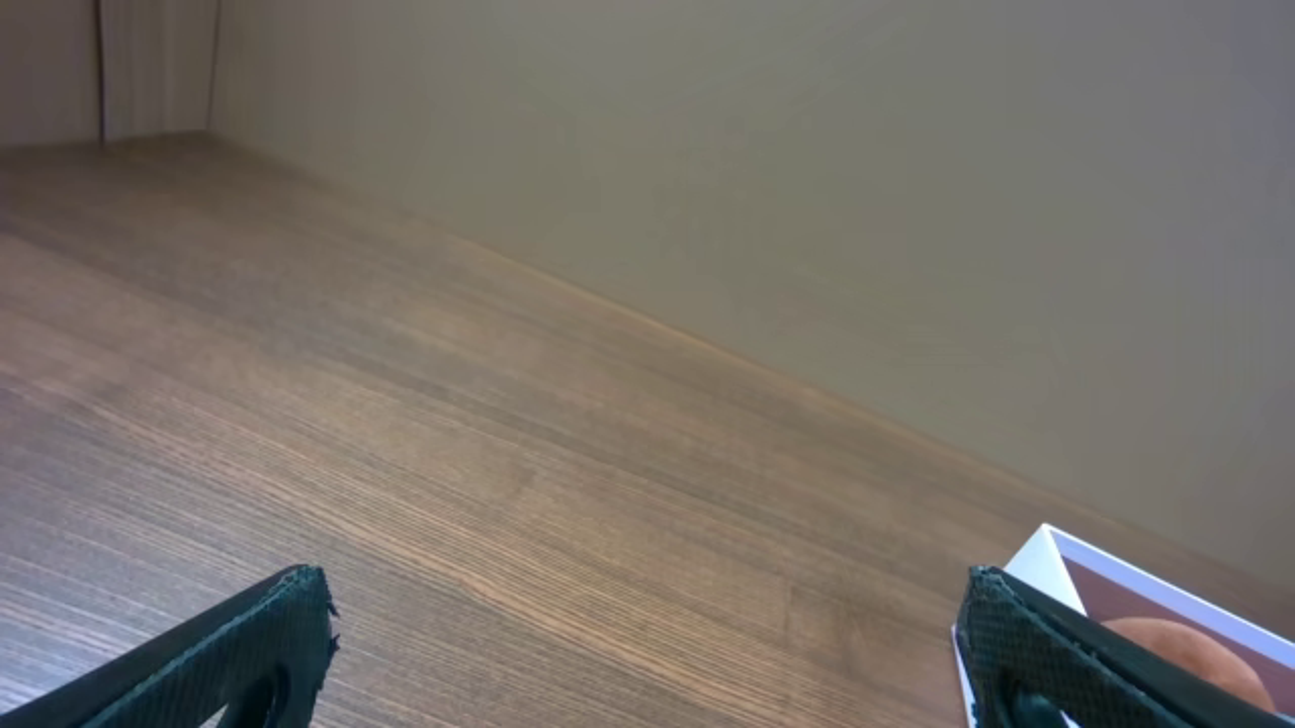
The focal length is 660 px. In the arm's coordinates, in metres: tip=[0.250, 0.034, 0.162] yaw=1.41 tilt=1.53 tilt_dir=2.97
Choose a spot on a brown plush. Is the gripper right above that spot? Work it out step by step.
Brown plush: at (1166, 638)
Going straight down, the gripper lands: below the image
Error right in the image: about 0.317 m
Error up in the image: about 0.157 m
Image right, in the arm's axes = (cos(yaw), sin(yaw)) = (cos(1.41), sin(1.41)) = (0.160, 0.987)
Image up, in the arm's axes = (-sin(yaw), cos(yaw)) = (-0.987, 0.160)
Move = error right * image right + error up * image up = 0.317 * (0.160, 0.987) + 0.157 * (-0.987, 0.160) = (-0.104, 0.338) m
New position = tip + move = (0.250, 0.034) + (-0.104, 0.338) = (0.146, 0.372) m
Length of the move = sqrt((-0.104)^2 + 0.338^2) = 0.354 m
Lined up (within 0.02 m)? 0.354 >= 0.02, so no
